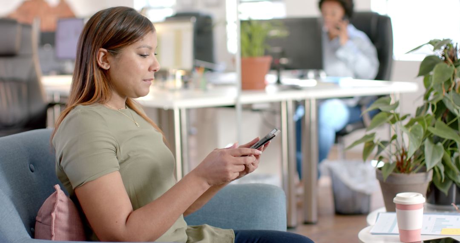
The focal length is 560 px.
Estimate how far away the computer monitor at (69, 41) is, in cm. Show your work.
Edges: (71, 17), (66, 59)
True size ≈ 35.9 cm
Apparent size = √((71 - 66)² + (59 - 17)²) = 42 px
Distance = focal length × true size / apparent size = 560 × 35.9 / 42 = 478.7 cm
